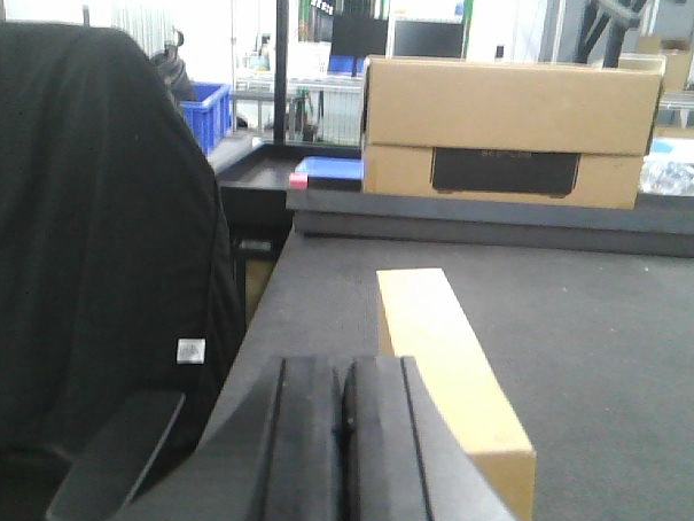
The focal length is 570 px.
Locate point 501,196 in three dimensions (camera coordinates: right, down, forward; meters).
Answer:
(0.262, -0.108, 0.964)

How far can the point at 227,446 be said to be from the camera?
8.2 cm

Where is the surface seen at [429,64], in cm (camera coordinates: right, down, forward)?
(12.8, -30.3, 87.0)

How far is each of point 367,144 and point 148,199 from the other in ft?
1.162

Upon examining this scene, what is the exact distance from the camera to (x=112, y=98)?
2.452 feet

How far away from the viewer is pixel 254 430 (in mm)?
85

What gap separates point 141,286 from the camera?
778 mm

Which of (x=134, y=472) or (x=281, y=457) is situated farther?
(x=134, y=472)

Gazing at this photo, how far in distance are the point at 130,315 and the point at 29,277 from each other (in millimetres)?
155

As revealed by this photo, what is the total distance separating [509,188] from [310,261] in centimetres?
36.4

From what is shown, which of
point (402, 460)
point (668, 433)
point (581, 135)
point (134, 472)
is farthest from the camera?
point (581, 135)

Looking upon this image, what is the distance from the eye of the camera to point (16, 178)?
2.501ft

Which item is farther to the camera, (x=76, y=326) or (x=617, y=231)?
(x=617, y=231)

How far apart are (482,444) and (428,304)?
5.75 inches

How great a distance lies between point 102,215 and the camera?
0.759 meters

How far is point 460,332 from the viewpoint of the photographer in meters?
0.365

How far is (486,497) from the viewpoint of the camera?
0.073 m

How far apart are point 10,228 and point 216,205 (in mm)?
278

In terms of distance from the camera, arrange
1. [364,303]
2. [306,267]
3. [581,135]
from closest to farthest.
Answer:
1. [364,303]
2. [306,267]
3. [581,135]

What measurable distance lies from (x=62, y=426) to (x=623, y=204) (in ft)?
3.129

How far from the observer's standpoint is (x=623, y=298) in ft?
2.601

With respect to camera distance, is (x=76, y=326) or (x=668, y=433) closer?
(x=668, y=433)

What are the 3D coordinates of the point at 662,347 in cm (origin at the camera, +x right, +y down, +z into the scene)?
(36.1, 9.9, 67.0)
